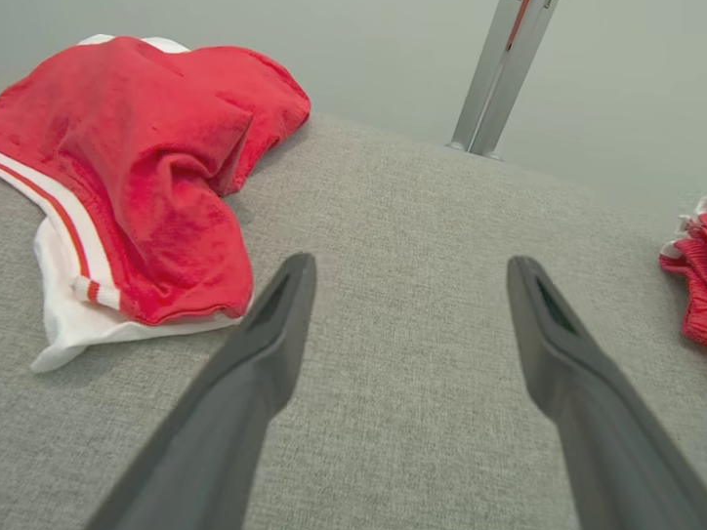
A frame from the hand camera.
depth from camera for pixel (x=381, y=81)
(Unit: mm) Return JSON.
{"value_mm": 727}
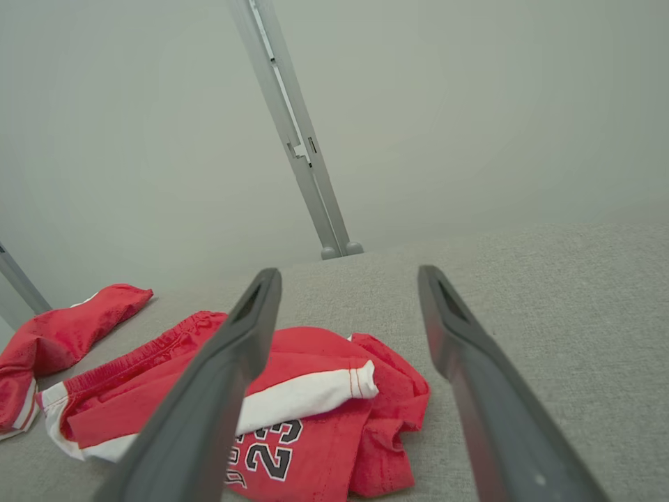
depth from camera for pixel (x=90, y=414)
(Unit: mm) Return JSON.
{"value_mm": 265}
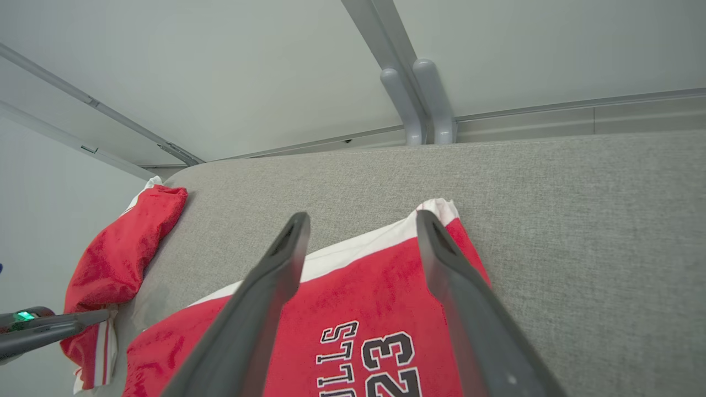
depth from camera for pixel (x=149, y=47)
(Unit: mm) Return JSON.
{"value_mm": 625}
